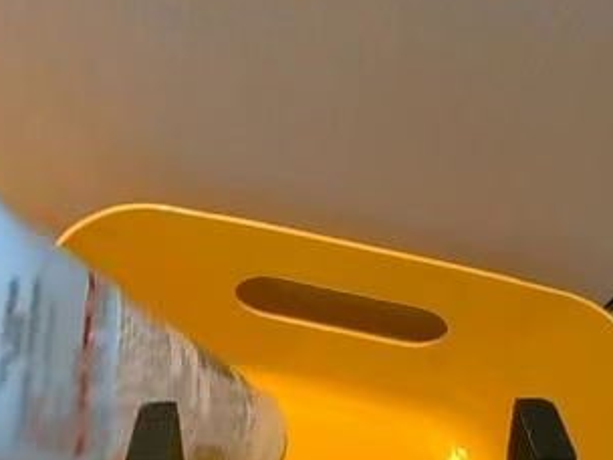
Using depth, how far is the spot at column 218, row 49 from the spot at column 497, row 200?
0.098 meters

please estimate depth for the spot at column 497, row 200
0.249 meters

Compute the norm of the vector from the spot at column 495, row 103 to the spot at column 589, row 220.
0.061 meters

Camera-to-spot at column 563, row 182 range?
0.236 meters

